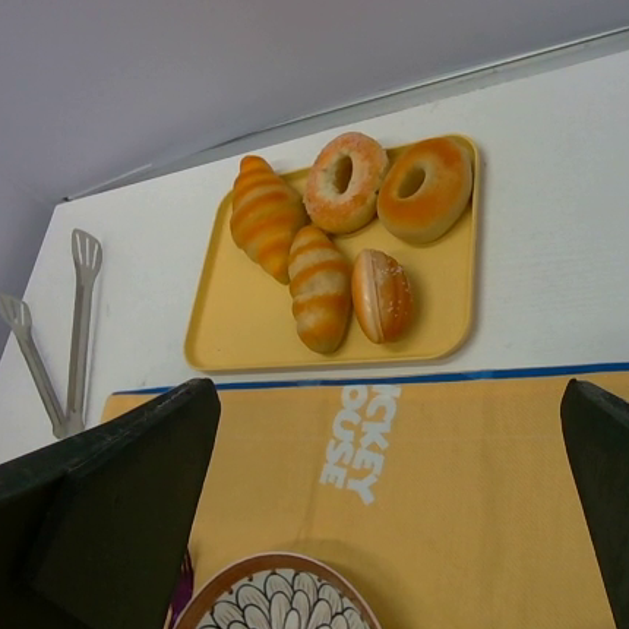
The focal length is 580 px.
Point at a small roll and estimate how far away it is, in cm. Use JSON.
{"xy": [382, 294], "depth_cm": 45.5}
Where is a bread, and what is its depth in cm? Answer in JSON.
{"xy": [268, 214], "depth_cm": 55.8}
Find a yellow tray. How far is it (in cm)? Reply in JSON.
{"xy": [242, 326], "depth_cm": 57.3}
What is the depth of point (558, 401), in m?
0.40
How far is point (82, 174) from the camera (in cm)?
81.9
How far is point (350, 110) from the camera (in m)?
0.64
